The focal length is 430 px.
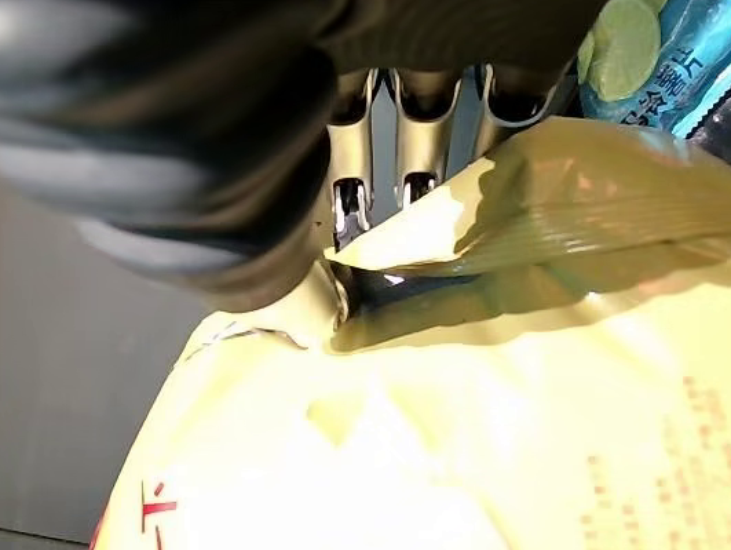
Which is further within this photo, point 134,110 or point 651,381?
point 651,381

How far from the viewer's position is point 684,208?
114mm

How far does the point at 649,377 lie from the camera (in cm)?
9.6

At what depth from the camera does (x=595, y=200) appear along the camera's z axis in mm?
116

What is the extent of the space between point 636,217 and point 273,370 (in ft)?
0.333

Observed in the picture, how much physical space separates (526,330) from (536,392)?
0.052 feet

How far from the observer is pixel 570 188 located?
0.384 ft

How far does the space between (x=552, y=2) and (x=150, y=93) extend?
0.189 feet

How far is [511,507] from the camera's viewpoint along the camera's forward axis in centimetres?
8.5

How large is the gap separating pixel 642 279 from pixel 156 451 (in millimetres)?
129

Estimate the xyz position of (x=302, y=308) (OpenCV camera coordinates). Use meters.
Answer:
(-0.014, 0.008, 0.098)

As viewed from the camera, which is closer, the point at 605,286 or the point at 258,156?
the point at 258,156

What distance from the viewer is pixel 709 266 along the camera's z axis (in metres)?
0.110

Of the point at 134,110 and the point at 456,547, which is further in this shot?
the point at 456,547

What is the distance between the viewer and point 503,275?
117 millimetres

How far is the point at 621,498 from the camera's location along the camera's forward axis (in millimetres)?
85

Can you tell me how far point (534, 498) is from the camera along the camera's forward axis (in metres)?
0.086

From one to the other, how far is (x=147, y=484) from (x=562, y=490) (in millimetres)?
96

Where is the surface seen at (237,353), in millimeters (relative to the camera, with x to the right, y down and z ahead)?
(-35, 22, 116)

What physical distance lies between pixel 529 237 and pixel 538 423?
0.048 m

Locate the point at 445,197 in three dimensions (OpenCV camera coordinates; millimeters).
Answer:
(21, -20, 118)
